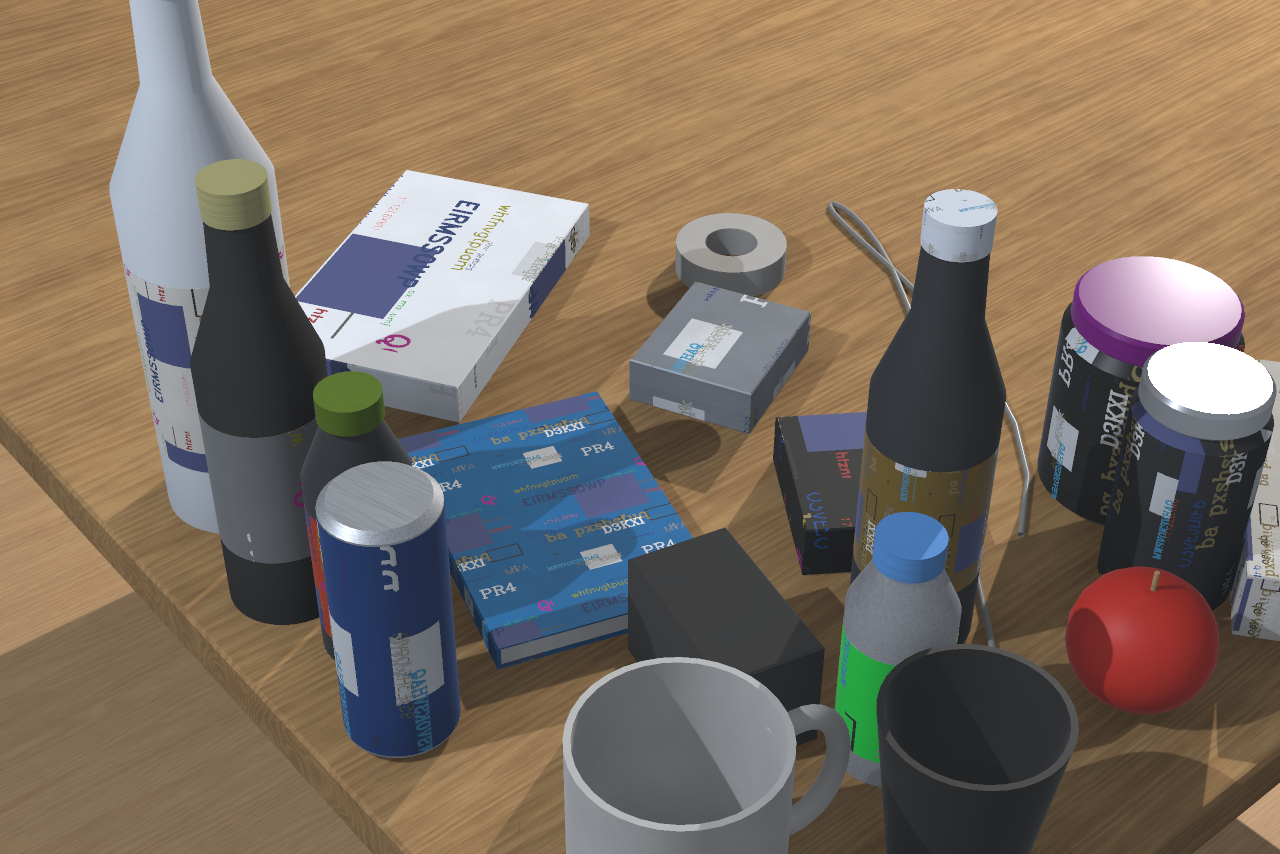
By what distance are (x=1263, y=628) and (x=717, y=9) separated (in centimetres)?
72.9

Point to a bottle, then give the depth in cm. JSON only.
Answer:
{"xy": [891, 624], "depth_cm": 77.6}

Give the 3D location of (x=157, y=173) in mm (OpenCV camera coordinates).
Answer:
(-216, -114, 844)

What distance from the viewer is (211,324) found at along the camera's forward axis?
0.821 m

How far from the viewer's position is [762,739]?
0.749 m

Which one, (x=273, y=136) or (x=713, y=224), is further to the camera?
(x=273, y=136)

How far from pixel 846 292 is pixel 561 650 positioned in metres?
0.348

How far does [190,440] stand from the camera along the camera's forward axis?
92.8cm

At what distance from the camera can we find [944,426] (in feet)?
2.649

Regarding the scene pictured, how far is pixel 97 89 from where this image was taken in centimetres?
134.1

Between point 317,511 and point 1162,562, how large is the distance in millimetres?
397

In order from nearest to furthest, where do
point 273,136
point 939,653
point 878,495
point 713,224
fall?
point 939,653 < point 878,495 < point 713,224 < point 273,136

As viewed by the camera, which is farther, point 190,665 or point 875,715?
point 190,665

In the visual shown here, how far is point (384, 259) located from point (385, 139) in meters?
0.192

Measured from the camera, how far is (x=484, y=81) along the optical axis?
1.353 metres

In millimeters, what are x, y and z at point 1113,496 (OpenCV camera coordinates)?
(228, 33, 905)

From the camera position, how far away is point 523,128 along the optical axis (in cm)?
129.9

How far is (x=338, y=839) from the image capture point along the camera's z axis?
66.04 inches
